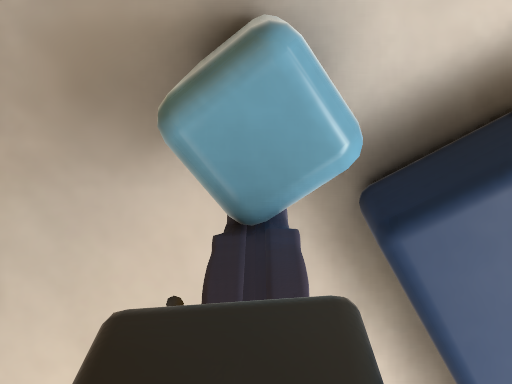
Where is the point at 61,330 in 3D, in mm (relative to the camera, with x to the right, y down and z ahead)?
(-123, 88, 260)

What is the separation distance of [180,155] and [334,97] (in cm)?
4.7

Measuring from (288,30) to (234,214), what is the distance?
0.180ft

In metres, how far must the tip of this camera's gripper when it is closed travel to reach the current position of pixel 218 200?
0.044

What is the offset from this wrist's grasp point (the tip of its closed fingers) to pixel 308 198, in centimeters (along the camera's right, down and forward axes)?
(2.7, -0.2, 5.3)

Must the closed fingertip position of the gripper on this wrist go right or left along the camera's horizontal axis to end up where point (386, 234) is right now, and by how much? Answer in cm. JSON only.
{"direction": "right", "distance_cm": 5.5}

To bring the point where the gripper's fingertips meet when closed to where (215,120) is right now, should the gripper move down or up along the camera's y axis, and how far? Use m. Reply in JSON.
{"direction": "up", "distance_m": 0.025}

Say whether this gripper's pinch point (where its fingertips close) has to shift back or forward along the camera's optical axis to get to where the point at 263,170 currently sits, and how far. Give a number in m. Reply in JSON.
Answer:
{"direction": "back", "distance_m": 0.051}

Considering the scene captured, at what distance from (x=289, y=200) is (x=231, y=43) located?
0.157 feet

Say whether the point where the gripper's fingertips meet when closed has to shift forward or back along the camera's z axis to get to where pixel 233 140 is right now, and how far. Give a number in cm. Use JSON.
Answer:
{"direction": "back", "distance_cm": 5.4}

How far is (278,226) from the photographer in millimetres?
131

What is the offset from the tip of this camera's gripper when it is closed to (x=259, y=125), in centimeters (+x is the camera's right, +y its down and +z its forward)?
(0.0, -2.3, -5.6)

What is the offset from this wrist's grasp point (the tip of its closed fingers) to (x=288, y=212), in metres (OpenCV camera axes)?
(0.017, 0.006, 0.056)

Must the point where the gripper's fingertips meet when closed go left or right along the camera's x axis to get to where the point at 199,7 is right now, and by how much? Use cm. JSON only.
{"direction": "left", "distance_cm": 2.6}

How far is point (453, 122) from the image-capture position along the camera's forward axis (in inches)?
8.03

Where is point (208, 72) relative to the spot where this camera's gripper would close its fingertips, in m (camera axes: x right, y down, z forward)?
(-0.014, -0.037, -0.058)

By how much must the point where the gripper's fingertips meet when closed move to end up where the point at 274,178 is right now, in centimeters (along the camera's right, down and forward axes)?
(0.4, -0.9, -4.9)

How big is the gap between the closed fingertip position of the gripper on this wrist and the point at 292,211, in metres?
0.059

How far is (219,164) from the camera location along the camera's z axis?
0.385ft

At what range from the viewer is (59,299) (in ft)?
0.819
